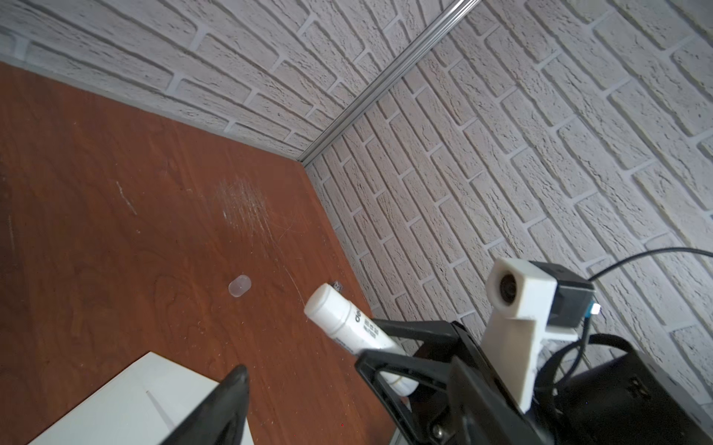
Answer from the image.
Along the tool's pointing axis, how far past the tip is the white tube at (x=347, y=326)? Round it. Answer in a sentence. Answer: The along-axis distance from the fingertips to the white tube at (x=347, y=326) works out to 5 centimetres.
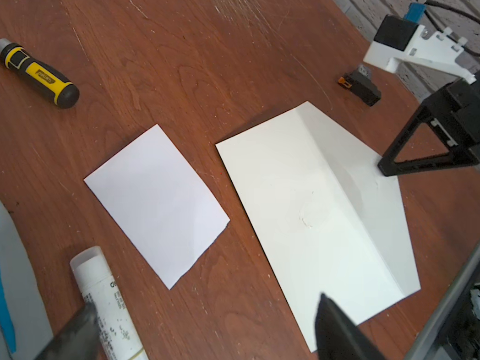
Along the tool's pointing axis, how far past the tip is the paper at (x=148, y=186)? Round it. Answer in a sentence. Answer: The along-axis distance from the fingertips to the paper at (x=148, y=186) works out to 19 centimetres.
